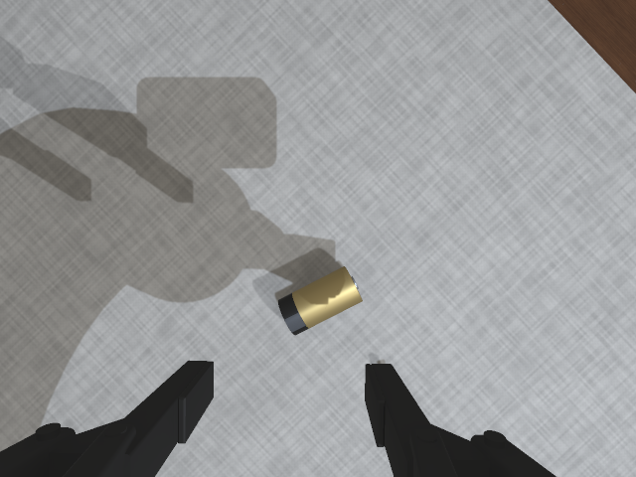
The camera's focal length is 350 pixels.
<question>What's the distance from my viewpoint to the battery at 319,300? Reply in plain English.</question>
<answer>22.0 centimetres from the camera.</answer>
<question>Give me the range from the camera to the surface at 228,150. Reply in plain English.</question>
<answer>Approximately 24.5 centimetres.</answer>
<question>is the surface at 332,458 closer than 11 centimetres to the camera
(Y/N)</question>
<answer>N</answer>
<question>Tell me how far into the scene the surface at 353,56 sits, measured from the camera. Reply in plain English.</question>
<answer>Approximately 24.4 centimetres.</answer>
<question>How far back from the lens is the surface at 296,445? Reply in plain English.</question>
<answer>The camera is 24.7 centimetres from the surface at 296,445.</answer>
